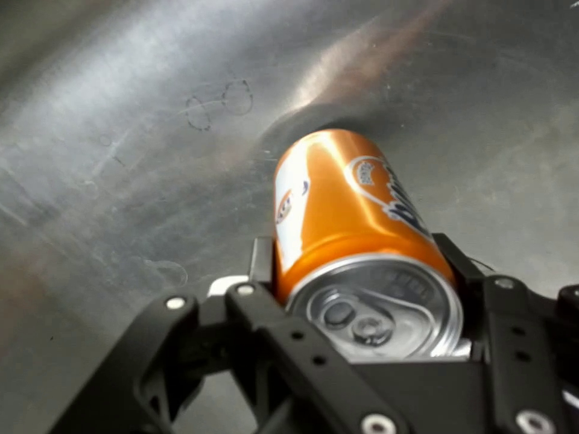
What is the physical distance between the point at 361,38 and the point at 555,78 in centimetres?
8.8

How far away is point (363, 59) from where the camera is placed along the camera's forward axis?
0.666ft

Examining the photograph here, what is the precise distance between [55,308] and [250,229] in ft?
0.410

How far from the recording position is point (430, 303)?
5.22 inches

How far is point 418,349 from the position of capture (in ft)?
0.457

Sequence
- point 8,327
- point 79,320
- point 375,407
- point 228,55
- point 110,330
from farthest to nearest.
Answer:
1. point 110,330
2. point 79,320
3. point 8,327
4. point 228,55
5. point 375,407

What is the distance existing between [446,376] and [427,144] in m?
0.154

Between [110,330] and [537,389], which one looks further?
[110,330]

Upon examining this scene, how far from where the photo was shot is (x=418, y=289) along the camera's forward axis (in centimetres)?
13.1

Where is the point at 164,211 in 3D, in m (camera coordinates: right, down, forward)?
(-0.074, -0.003, 0.256)

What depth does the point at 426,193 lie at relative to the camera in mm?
241

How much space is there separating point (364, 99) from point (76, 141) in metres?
0.153

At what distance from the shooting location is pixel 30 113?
22.4 cm

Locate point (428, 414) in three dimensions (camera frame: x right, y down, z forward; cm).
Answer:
(2.5, 3.6, 8.1)

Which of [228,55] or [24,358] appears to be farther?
[24,358]

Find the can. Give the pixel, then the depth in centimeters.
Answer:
(354, 211), 14.1 centimeters

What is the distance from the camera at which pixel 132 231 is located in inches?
10.38

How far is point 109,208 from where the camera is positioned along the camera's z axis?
25.6cm
